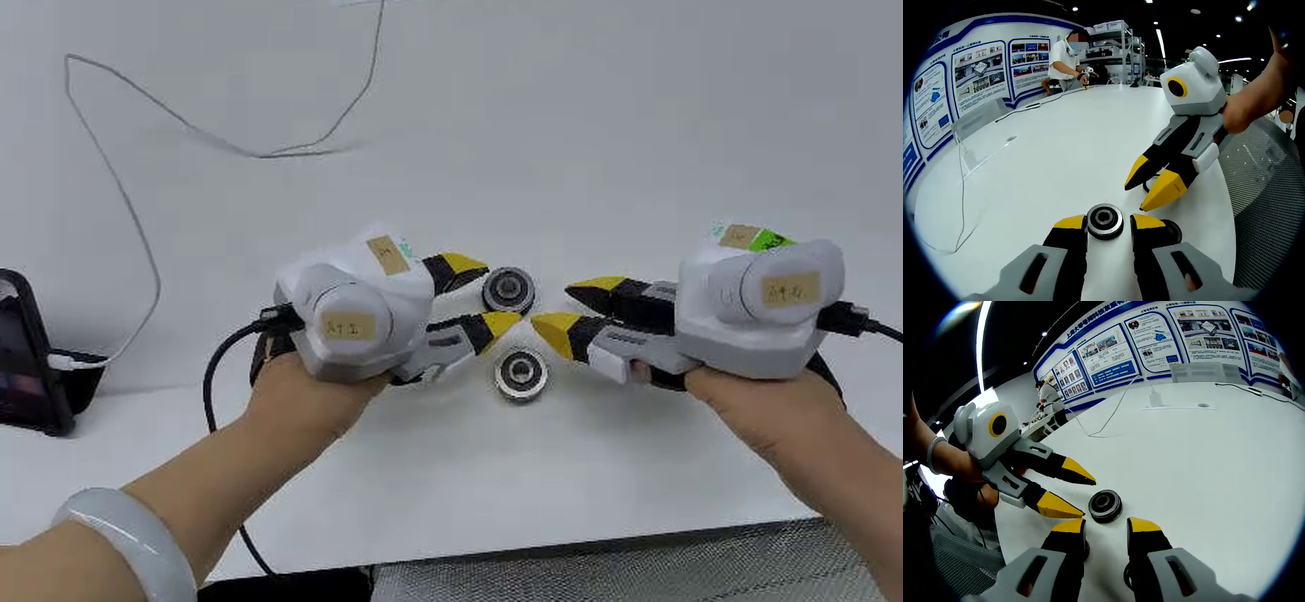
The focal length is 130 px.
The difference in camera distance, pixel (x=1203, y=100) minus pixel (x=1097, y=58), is -182.4 centimetres.
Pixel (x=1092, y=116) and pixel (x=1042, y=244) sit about 43.6 centimetres from each other.
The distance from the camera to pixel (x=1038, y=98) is 213.0 centimetres.
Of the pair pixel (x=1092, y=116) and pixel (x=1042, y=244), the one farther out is pixel (x=1092, y=116).
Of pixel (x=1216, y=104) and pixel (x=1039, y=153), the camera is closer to pixel (x=1216, y=104).
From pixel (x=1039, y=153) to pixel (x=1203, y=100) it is 32.0 centimetres.
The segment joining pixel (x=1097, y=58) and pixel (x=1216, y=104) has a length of 249.4 centimetres.
